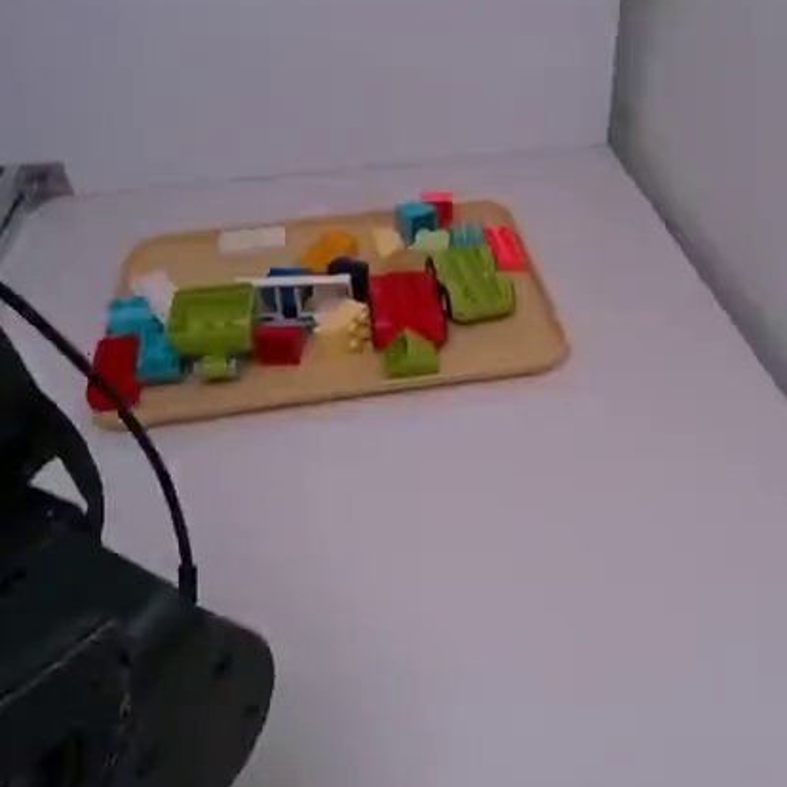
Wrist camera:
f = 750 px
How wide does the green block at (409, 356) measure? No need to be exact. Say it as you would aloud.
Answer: four centimetres
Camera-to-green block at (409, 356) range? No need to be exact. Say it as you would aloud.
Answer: fifty-eight centimetres
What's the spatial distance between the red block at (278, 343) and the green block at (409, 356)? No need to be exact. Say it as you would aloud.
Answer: eleven centimetres
